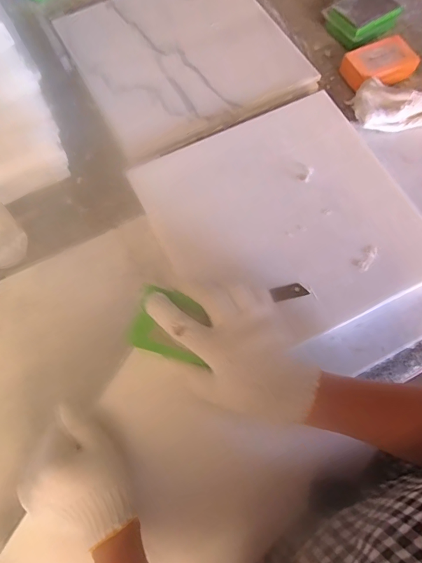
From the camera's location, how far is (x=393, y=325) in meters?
0.475

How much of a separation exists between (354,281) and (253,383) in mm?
207

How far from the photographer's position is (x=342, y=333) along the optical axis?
1.519ft

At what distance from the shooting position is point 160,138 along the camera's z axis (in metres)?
0.580

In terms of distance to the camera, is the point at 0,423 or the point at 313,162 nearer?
the point at 0,423

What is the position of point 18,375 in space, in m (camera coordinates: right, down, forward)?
(-0.217, 0.107, 0.434)

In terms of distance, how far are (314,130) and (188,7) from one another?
0.986ft

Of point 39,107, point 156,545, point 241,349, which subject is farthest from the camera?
point 39,107

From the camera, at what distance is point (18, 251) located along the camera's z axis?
501 mm

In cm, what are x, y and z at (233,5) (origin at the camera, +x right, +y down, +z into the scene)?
(3.3, -42.8, 67.8)

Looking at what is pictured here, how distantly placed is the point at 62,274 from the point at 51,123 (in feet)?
0.589

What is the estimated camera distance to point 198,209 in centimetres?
52.5

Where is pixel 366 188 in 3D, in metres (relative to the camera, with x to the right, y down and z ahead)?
(0.197, -0.115, 0.538)

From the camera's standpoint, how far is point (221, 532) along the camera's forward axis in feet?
1.378

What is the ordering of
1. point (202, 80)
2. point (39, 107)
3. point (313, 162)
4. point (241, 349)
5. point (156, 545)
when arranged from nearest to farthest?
point (241, 349)
point (156, 545)
point (39, 107)
point (313, 162)
point (202, 80)

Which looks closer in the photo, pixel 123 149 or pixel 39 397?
pixel 39 397

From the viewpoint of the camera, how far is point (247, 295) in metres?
0.365

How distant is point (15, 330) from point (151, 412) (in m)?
0.203

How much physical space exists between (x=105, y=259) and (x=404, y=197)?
382 millimetres

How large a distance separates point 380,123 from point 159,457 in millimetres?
514

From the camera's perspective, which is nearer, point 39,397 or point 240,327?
point 240,327

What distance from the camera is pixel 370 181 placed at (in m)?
0.542

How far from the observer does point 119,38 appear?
0.639 meters
